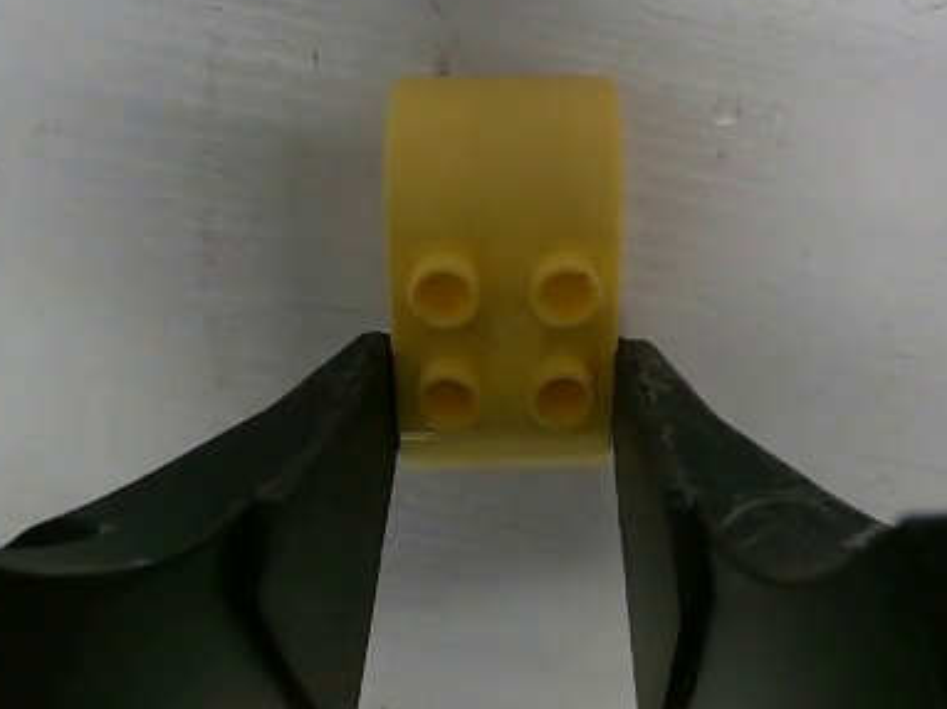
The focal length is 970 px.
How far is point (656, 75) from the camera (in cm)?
14.1
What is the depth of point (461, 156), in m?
0.13
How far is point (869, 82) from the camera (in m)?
0.14
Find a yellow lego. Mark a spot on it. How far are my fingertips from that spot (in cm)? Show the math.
Where the fingertips would meet: at (505, 356), depth ≈ 14.9 cm
Yellow lego: at (500, 164), depth ≈ 12.7 cm
Ahead = object depth − fingertip depth = 12.7 − 14.9 = -2.2 cm
Right of the fingertips ≈ 0.0 cm
Down from the fingertips ≈ -2.8 cm
Distance = √(ahead² + right² + down²) = √((-2.2)² + 0.0² + (-2.8)²) = 3.6 cm
